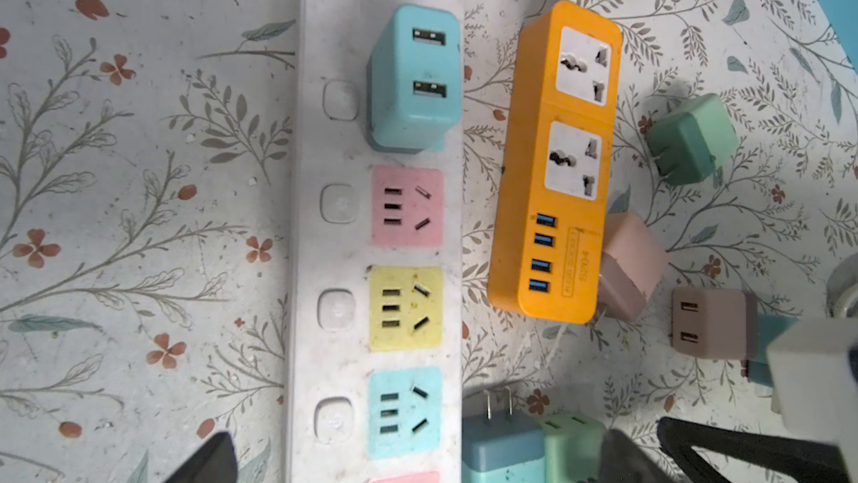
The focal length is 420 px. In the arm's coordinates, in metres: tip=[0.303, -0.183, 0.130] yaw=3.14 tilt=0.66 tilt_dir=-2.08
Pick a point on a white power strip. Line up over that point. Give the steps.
White power strip: pixel (335, 257)
Going straight down, the gripper lands at: (342, 365)
Error right in the image: about -0.004 m
Error up in the image: about 0.042 m
Image right, in the arm's axes = (cos(yaw), sin(yaw)) = (cos(3.14), sin(3.14)) = (-1.000, 0.002)
Image up, in the arm's axes = (-sin(yaw), cos(yaw)) = (-0.002, -1.000)
Move = error right * image right + error up * image up = -0.004 * (-1.000, 0.002) + 0.042 * (-0.002, -1.000) = (0.004, -0.042) m
New position = tip + move = (0.303, -0.183) + (0.004, -0.042) = (0.307, -0.225) m
Distance to move = sqrt(0.004^2 + (-0.042)^2) = 0.042 m
Lined up before the move (within 0.02 m)? 0.042 >= 0.02, so no
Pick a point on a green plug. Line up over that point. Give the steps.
Green plug: pixel (690, 138)
Going straight down, the gripper lands at: (342, 365)
Error right in the image: about 0.214 m
Error up in the image: about 0.110 m
Image right, in the arm's axes = (cos(yaw), sin(yaw)) = (cos(3.14), sin(3.14)) = (-1.000, 0.002)
Image up, in the arm's axes = (-sin(yaw), cos(yaw)) = (-0.002, -1.000)
Move = error right * image right + error up * image up = 0.214 * (-1.000, 0.002) + 0.110 * (-0.002, -1.000) = (-0.214, -0.110) m
New position = tip + move = (0.303, -0.183) + (-0.214, -0.110) = (0.089, -0.293) m
Distance to move = sqrt((-0.214)^2 + (-0.110)^2) = 0.241 m
Lined up before the move (within 0.02 m)? 0.241 >= 0.02, so no
